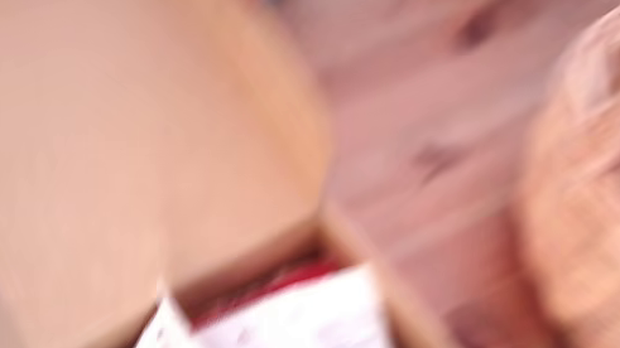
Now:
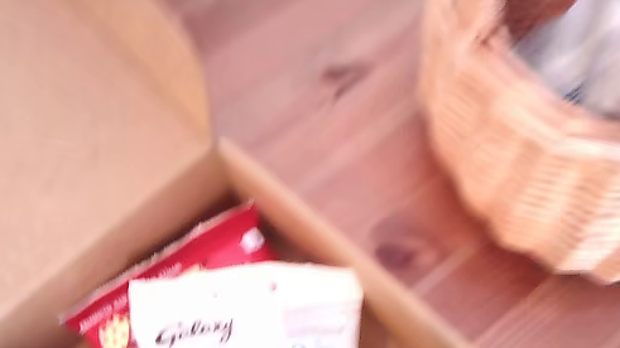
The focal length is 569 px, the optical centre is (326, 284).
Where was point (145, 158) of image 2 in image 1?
[253, 210]
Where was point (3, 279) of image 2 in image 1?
[98, 299]
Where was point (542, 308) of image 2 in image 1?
out of view
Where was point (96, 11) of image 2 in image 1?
[236, 66]
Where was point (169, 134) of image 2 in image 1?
[280, 192]
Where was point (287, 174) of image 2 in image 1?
[372, 243]
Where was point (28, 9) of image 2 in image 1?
[174, 51]
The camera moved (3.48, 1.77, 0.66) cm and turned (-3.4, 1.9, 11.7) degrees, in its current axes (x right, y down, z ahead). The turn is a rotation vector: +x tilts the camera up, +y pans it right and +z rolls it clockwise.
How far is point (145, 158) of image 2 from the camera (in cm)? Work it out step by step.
Same point in image 1: (253, 210)
Lens distortion: small
Without the rotation = (253, 210) rotated by (3.4, -1.9, -11.7) degrees = (216, 194)
Disparity in x = 216 - 145 = 71 px
Pixels from centre = 216 - 326 = -110 px
Depth = (focal length · move right - pixels from centre · move ahead) / disparity = (569 · 3.48 - (-110) · 0.66) / 71 = (1980.12 - (-72.6)) / 71 = 2052.72 / 71 = 28.9 cm
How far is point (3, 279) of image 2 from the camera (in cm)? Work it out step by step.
Same point in image 1: (98, 299)
Lens distortion: small
Without the rotation = (98, 299) rotated by (3.4, -1.9, -11.7) degrees = (81, 314)
Disparity in x = 81 - 3 = 78 px
Pixels from centre = 81 - 326 = -245 px
Depth = (focal length · move right - pixels from centre · move ahead) / disparity = (569 · 3.48 - (-245) · 0.66) / 78 = (1980.12 - (-161.7)) / 78 = 2141.82 / 78 = 27.5 cm
